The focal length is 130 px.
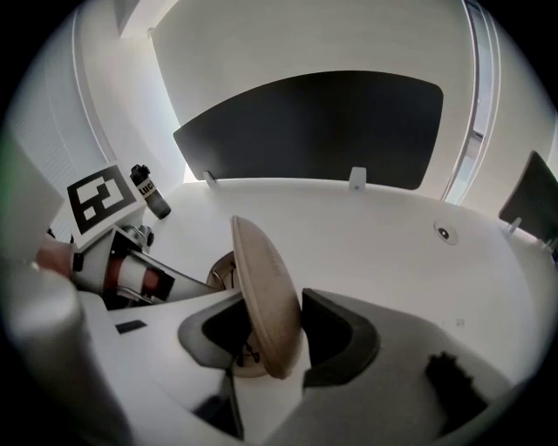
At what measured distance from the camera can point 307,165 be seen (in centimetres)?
31.5

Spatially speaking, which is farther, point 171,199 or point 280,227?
point 171,199

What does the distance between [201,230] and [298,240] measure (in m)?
0.249

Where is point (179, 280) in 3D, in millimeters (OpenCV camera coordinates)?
(-80, 47, 85)

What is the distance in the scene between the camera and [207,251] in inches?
10.27

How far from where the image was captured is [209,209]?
14.66 inches

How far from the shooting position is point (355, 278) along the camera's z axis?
0.171 meters

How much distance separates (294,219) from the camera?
278mm

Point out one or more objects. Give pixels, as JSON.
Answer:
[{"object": "upright lid", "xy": [261, 287]}]

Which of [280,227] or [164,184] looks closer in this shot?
[280,227]

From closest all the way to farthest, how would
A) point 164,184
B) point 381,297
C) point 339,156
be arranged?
point 381,297 → point 339,156 → point 164,184

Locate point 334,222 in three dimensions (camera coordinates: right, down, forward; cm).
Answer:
(10.7, 0.2, 24.9)

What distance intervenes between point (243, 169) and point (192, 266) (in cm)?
31.3

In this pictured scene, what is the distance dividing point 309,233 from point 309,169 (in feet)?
0.575

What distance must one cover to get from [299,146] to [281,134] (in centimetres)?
5.2

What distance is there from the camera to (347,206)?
27.1 centimetres

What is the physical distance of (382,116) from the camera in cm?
16.9

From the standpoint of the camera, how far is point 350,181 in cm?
29.0
